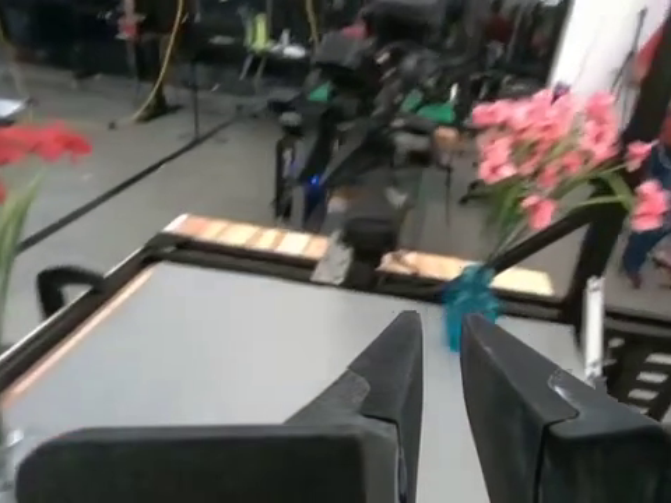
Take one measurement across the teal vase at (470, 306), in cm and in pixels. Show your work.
Real size ≈ 8.0 cm
Endpoints: (444, 308), (499, 305)
Size in pixels = √((499 - 444)² + (308 - 305)²) = 55 px
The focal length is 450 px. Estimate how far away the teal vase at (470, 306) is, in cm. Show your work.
Distance from the camera = focal length · real size / size in pixels = 450 · 8.0 / 55 = 65.5 cm
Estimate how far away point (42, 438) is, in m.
0.461
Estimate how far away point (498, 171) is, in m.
0.442
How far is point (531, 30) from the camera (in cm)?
358.3
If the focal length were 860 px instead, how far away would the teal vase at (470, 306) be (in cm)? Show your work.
Distance from the camera = focal length · real size / size in pixels = 860 · 8.0 / 55 = 125.1 cm
